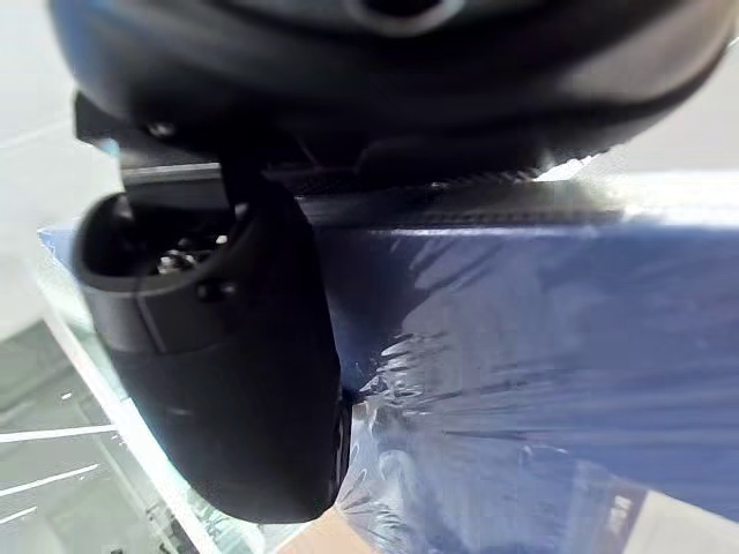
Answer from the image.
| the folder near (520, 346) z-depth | 2.5 inches |
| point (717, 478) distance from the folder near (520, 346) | 1.7 inches |
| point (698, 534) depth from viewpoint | 2.8 inches |
